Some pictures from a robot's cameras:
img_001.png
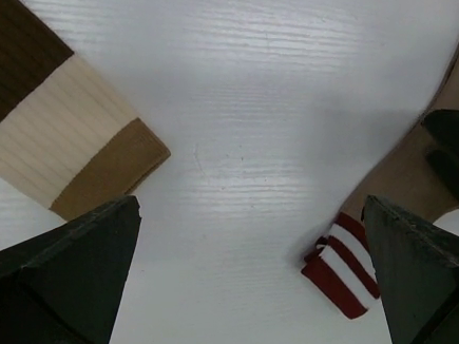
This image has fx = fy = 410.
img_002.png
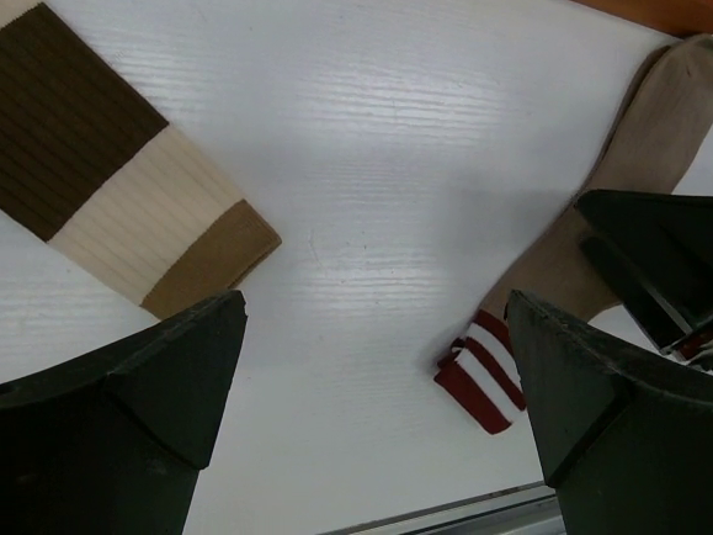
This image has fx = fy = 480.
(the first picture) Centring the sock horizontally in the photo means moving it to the right.
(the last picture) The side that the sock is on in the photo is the left.
